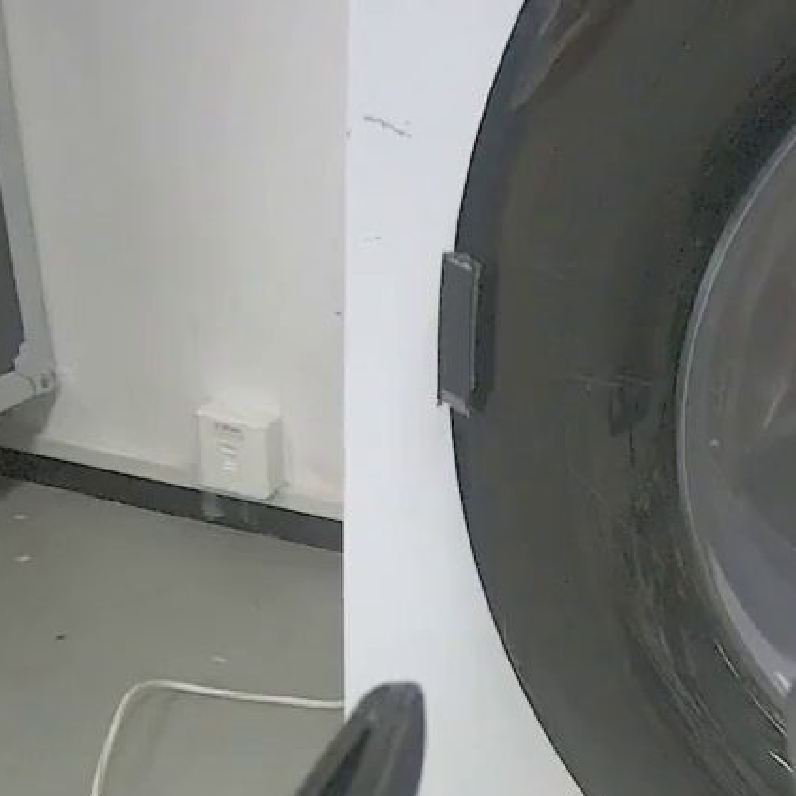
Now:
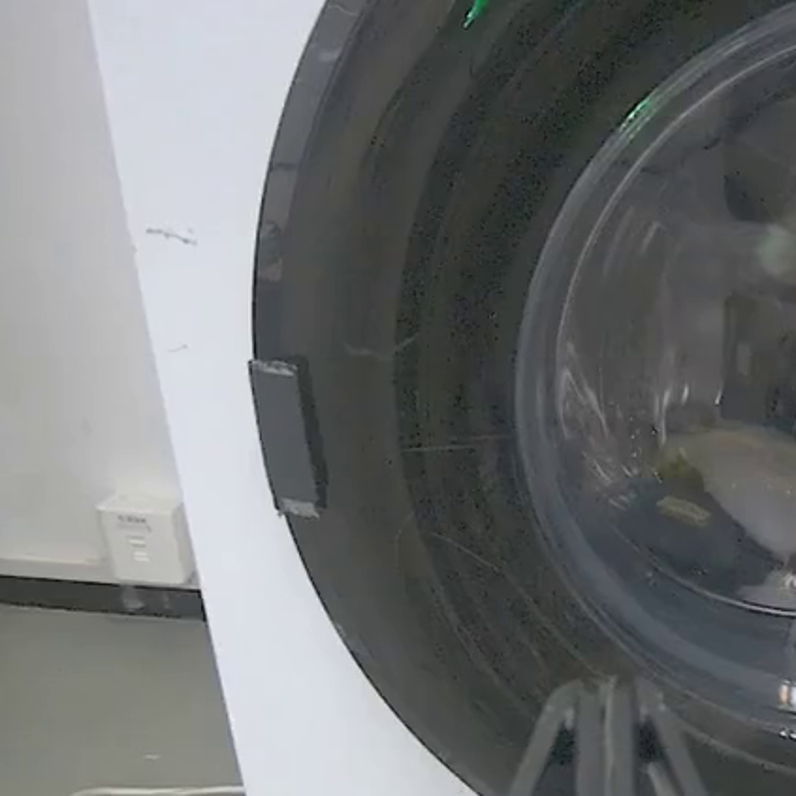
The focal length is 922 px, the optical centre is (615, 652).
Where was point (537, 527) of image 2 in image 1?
[683, 463]
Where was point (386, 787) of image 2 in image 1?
[484, 702]
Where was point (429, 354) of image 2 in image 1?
[619, 275]
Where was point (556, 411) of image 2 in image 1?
[722, 351]
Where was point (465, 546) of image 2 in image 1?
[615, 470]
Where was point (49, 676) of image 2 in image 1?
[127, 569]
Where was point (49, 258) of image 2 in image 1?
[188, 160]
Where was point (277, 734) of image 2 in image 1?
[388, 635]
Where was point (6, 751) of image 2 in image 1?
[80, 634]
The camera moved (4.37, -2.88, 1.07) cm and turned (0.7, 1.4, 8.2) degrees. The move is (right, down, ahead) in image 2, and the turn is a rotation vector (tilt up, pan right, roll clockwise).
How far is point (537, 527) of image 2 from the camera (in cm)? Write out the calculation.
Same point in image 1: (683, 463)
Lens distortion: small
With the camera's turn undone = (683, 463) rotated by (-0.7, -1.4, -8.2) degrees = (634, 469)
Parallax in x = 634 − 537 = 97 px
Pixels from centre = 634 − 615 = 19 px
Depth = (focal length × move right − pixels from centre × move ahead) ÷ parallax = (922 × 4.37 − 19 × 1.07) ÷ 97 = (4029.14 − 20.33) ÷ 97 = 4008.81 ÷ 97 = 41.3 cm
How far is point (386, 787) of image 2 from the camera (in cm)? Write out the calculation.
Same point in image 1: (484, 702)
Lens distortion: small
With the camera's turn undone = (484, 702) rotated by (-0.7, -1.4, -8.2) degrees = (470, 733)
Parallax in x = 470 − 386 = 84 px
Pixels from centre = 470 − 615 = -145 px
Depth = (focal length × move right − pixels from centre × move ahead) ÷ parallax = (922 × 4.37 − (-145) × 1.07) ÷ 84 = (4029.14 − (-155.15)) ÷ 84 = 4184.29 ÷ 84 = 49.8 cm
